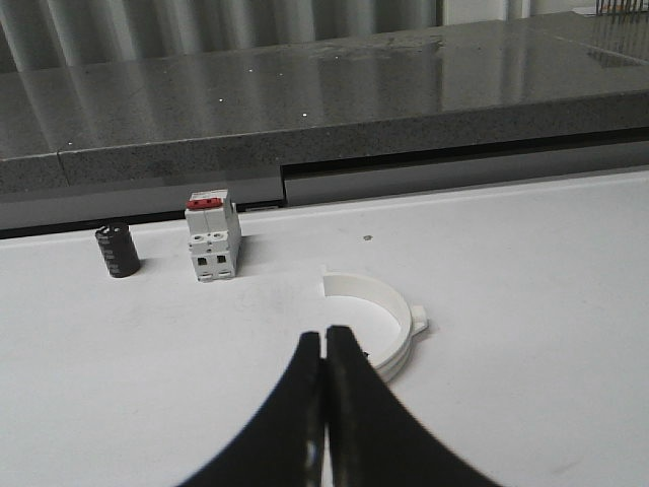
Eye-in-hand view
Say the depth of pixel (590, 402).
Somewhere near 30.9 centimeters.
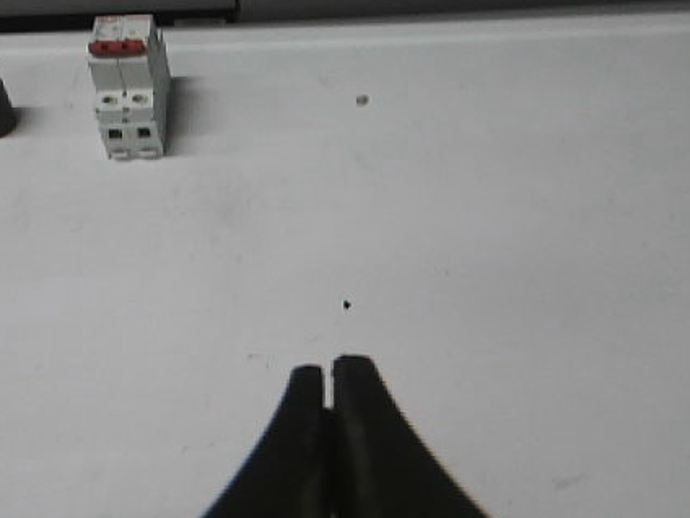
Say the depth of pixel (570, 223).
Somewhere near 47.3 centimeters.
